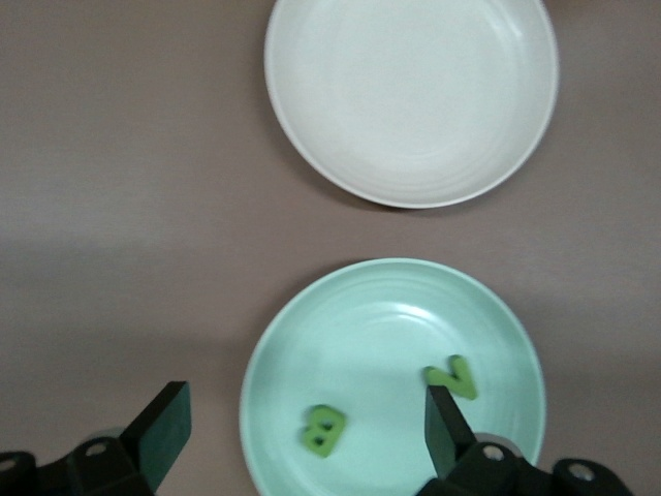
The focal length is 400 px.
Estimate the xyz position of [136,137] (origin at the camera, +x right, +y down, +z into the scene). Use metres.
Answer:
(-0.137, -0.079, 0.276)

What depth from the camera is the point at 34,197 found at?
27.0 centimetres

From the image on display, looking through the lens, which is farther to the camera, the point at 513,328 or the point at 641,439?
the point at 641,439

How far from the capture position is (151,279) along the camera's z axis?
27.3 centimetres

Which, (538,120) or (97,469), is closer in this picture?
(97,469)

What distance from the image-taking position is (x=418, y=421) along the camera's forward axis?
0.277 metres

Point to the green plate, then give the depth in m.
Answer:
(391, 331), 0.278 m

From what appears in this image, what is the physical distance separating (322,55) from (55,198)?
209mm

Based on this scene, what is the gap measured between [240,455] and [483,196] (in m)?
0.251

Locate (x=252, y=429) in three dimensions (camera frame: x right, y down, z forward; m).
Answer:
(-0.052, 0.112, 0.253)

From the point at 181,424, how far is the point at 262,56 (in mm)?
247

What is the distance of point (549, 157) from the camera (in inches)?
11.68

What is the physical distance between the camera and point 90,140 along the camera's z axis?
0.274m

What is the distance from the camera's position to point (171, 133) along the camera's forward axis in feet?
0.912

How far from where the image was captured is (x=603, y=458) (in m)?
0.290

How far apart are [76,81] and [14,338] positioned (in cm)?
18.0

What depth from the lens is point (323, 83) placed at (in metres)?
0.281
